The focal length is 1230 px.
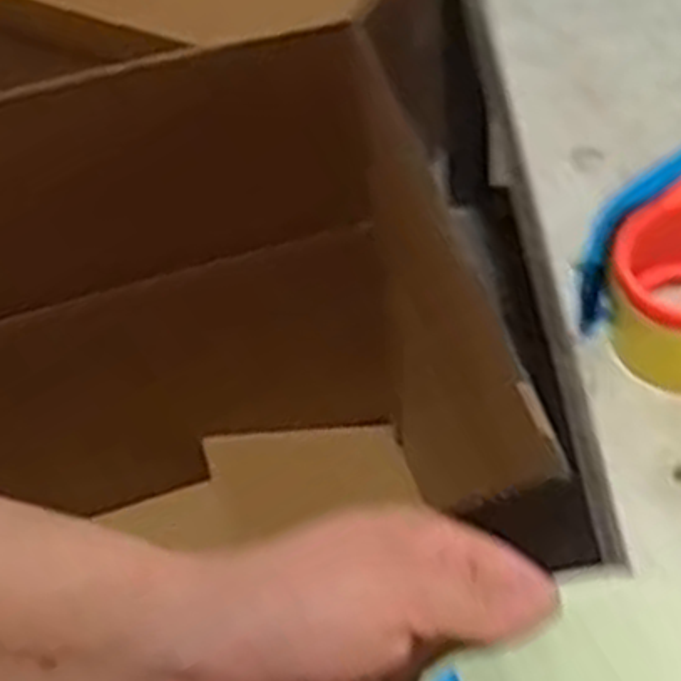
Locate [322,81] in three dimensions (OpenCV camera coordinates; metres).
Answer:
(-0.013, -0.205, 1.013)

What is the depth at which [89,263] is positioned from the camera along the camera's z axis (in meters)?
1.092

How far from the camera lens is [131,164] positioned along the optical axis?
1027 millimetres

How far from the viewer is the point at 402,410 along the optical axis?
123.4 centimetres

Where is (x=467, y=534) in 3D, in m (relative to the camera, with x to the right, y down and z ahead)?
(0.041, 0.063, 0.392)

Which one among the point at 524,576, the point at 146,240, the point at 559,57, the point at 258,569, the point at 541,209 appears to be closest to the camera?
the point at 258,569

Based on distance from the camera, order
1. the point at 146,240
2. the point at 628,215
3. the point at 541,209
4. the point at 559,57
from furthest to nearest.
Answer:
1. the point at 146,240
2. the point at 559,57
3. the point at 541,209
4. the point at 628,215

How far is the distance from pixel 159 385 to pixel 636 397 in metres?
0.657

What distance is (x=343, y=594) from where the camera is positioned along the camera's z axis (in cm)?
35.2

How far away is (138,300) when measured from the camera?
113.5 cm

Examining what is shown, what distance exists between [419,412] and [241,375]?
0.588 feet

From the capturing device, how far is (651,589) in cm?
38.9

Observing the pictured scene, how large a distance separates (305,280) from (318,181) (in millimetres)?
108

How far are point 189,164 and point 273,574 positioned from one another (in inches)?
28.81

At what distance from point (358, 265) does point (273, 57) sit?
23.6cm

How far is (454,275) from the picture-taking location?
3.832 ft

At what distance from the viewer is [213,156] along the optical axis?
3.431 feet

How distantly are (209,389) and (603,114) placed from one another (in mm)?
562

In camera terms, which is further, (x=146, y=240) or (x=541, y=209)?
(x=146, y=240)

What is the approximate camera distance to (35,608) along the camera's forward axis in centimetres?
35.7

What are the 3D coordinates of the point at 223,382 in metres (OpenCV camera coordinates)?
(-0.112, 0.042, 1.212)

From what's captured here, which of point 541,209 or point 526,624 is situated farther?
point 541,209

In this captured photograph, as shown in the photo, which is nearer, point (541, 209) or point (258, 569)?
point (258, 569)
